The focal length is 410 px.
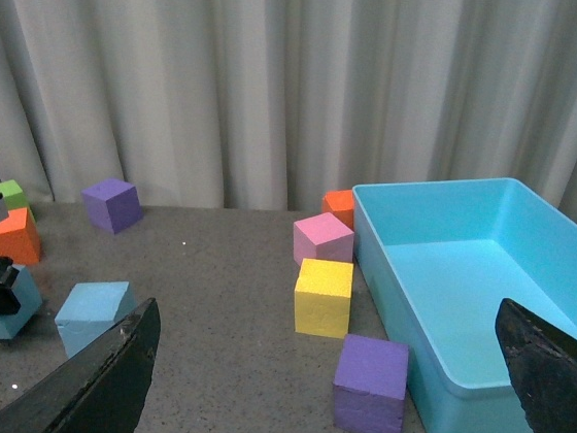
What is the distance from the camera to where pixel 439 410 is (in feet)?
1.052

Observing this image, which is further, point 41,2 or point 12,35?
point 12,35

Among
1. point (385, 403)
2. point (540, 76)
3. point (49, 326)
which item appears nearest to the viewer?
point (385, 403)

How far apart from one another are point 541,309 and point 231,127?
50.4 centimetres

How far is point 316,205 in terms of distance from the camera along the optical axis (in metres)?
0.735

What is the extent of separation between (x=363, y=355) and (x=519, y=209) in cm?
34.4

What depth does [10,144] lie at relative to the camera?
658mm

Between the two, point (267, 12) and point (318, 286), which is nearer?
point (318, 286)

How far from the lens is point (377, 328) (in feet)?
1.528

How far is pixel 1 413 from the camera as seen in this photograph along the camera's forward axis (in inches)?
2.49

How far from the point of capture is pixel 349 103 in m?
0.623

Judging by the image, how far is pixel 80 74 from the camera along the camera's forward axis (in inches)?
23.35

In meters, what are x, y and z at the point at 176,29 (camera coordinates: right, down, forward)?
(-0.153, -0.256, 0.558)

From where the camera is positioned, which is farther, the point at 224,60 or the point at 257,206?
the point at 257,206

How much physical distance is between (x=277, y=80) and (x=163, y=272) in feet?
1.044

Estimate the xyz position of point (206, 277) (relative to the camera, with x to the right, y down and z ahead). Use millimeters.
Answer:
(-109, 81, 544)

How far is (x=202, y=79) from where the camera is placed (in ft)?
1.987

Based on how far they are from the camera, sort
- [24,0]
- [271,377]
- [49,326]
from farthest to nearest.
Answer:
[24,0] > [49,326] > [271,377]

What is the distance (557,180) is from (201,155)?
0.572 meters

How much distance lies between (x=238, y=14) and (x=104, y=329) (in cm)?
43.9

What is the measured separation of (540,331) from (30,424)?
0.312 ft

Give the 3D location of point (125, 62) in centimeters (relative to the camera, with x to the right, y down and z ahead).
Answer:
(-24.4, -23.0, 60.8)

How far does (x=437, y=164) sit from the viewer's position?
0.670 meters
